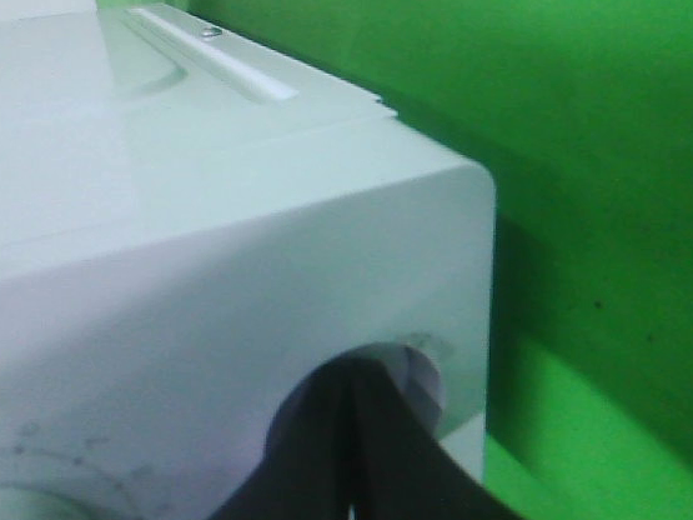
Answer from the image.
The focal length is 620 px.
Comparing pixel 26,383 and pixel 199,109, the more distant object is pixel 199,109.
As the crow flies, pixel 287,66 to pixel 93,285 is 9.9 centimetres.
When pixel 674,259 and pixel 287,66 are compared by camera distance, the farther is pixel 287,66.
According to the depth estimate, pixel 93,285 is 8.1 centimetres from the camera.
